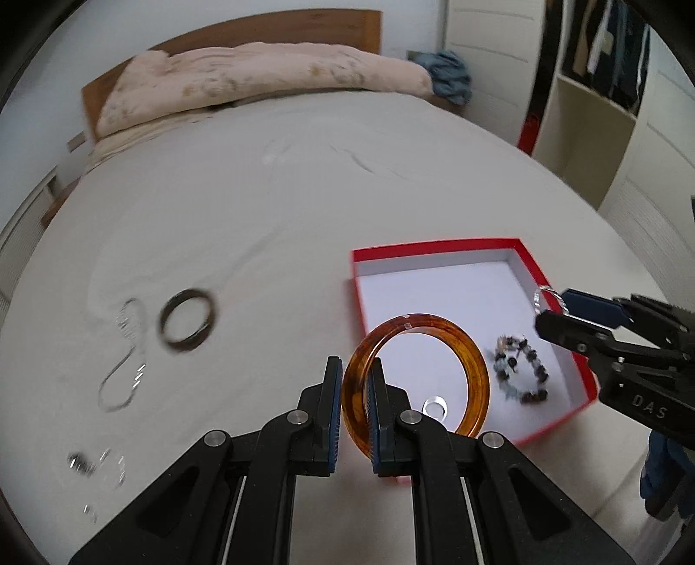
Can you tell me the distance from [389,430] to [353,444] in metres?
0.138

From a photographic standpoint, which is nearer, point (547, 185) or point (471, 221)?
point (471, 221)

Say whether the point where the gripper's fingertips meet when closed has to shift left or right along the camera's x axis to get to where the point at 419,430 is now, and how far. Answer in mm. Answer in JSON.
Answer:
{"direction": "right", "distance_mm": 19}

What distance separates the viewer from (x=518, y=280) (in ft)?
0.911

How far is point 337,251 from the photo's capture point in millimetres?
309

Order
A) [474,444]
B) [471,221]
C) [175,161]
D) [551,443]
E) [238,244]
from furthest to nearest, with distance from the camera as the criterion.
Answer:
[175,161], [471,221], [238,244], [551,443], [474,444]

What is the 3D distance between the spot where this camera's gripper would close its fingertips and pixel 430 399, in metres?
0.110

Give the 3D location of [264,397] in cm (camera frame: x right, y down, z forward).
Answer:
(-7.5, 8.6, 20.6)

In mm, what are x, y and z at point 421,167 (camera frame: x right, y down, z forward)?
(129, -244, 456)

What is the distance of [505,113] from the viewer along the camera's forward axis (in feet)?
3.383

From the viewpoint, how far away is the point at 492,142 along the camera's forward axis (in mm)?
612

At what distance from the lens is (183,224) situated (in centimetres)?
34.8

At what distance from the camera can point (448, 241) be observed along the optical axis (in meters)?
0.270

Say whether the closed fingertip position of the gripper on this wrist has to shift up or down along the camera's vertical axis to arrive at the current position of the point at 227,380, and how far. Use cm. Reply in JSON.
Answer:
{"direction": "down", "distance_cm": 4.2}

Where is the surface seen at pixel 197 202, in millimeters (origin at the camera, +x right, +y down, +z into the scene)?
(-268, -160, 384)

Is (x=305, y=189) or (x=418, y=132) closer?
(x=305, y=189)

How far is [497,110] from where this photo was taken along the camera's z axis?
3.508ft

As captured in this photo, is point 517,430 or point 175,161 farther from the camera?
point 175,161

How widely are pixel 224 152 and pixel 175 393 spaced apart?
55.6cm

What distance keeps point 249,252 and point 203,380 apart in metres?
0.164

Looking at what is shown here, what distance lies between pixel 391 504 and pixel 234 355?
18.7cm

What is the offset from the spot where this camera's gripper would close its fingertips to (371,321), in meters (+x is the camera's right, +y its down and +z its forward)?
(0.017, -0.011, 0.118)

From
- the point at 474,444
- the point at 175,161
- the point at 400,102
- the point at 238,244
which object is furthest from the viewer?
the point at 400,102

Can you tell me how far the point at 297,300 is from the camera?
0.872 ft

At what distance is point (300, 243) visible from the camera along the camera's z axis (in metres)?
0.317

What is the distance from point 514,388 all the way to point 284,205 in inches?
14.54

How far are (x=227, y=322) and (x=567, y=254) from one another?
0.490m
